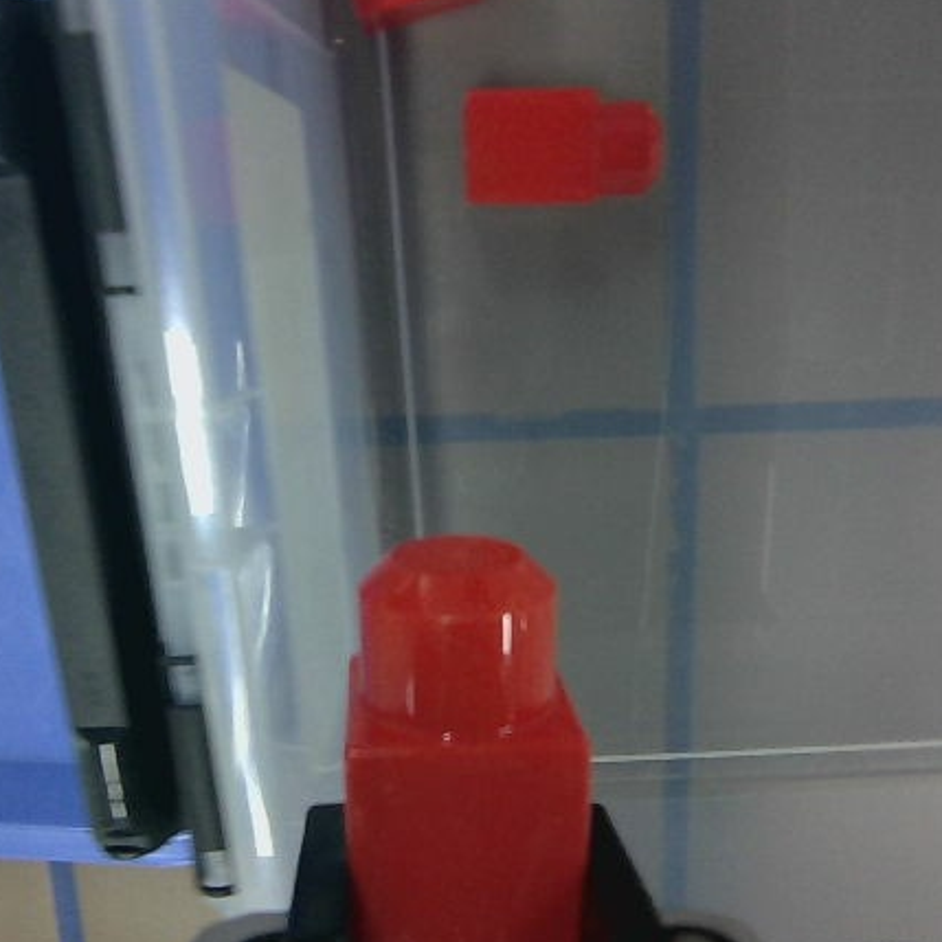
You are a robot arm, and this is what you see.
* **the red block @ (539, 146) est. width:** 3.1 cm
* **the red block @ (539, 146) camera distance:** 29.1 cm
* **real length of the red block @ (539, 146):** 5.8 cm
